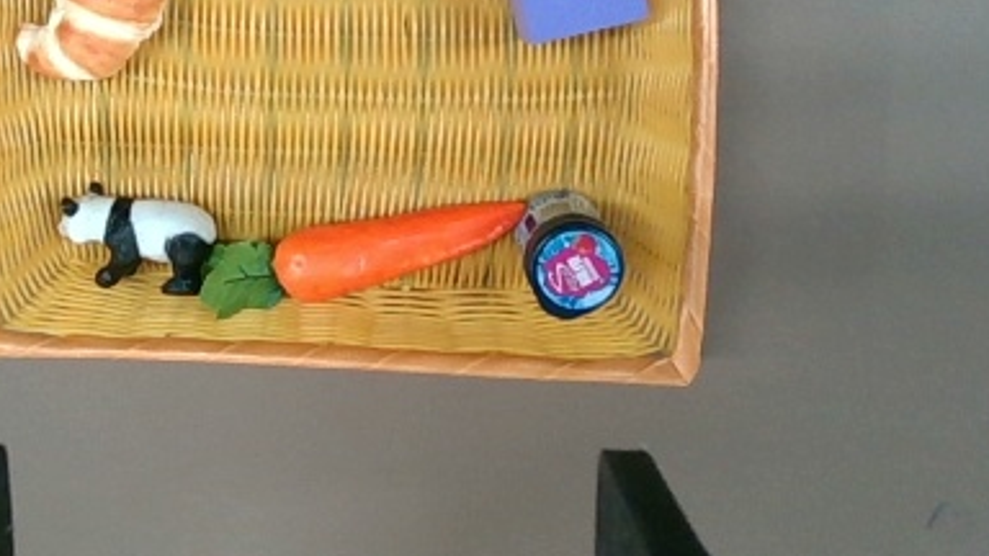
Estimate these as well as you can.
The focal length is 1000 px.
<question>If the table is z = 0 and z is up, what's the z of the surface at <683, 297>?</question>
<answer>6.4 cm</answer>
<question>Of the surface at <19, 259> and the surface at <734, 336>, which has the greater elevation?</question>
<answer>the surface at <19, 259></answer>
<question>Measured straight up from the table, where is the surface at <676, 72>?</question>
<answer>4.6 cm</answer>
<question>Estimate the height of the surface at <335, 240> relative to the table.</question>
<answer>2.8 cm</answer>
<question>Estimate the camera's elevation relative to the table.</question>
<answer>57.3 cm</answer>
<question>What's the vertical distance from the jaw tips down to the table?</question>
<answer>41.8 cm</answer>
